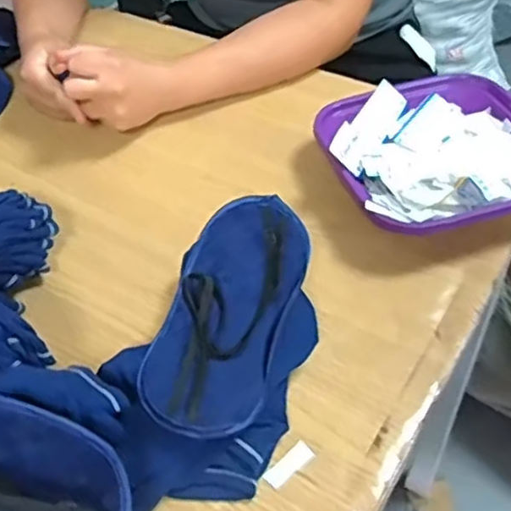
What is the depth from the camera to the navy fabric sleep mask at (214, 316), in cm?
45.4
